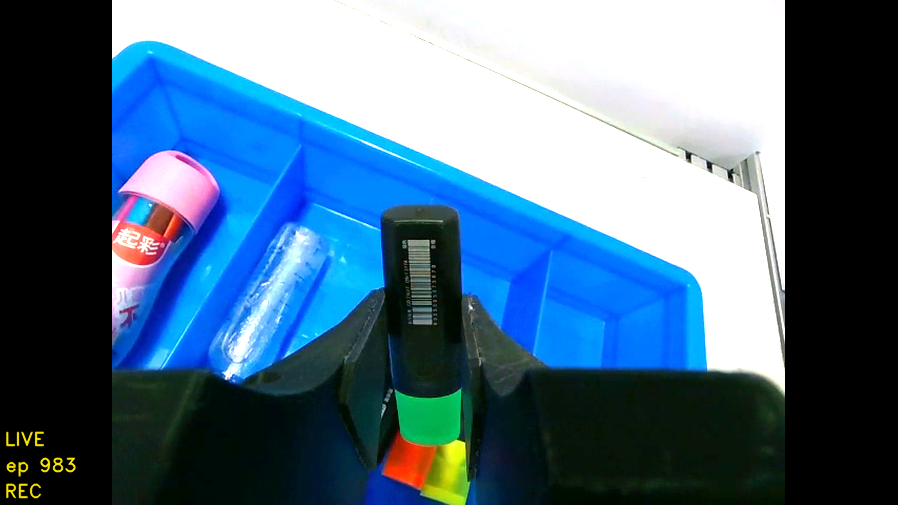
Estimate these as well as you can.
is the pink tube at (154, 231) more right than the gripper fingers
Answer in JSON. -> {"estimate": false}
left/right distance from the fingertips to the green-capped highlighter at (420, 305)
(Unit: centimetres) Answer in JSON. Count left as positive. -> {"left_cm": 0.1}
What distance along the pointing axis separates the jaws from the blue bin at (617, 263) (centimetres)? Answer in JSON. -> {"estimate_cm": 7.8}
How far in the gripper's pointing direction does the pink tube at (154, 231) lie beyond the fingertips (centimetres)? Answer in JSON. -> {"estimate_cm": 6.2}
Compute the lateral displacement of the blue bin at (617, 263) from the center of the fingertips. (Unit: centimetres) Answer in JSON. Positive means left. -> {"left_cm": -11.5}
